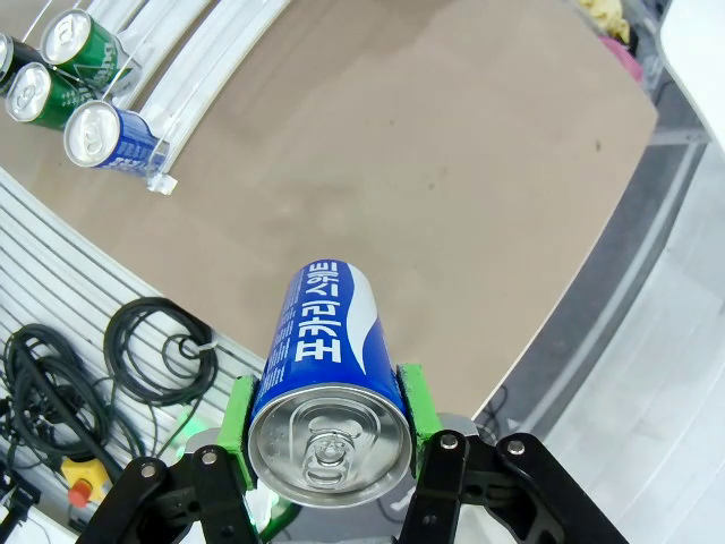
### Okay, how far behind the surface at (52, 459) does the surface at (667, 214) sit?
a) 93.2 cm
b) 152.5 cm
a) 93.2 cm

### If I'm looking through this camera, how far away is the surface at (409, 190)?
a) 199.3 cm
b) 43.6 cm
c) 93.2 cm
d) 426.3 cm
b) 43.6 cm

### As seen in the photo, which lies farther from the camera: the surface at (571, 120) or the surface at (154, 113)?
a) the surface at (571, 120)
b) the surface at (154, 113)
a) the surface at (571, 120)

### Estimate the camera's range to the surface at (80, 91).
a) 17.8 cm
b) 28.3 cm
b) 28.3 cm

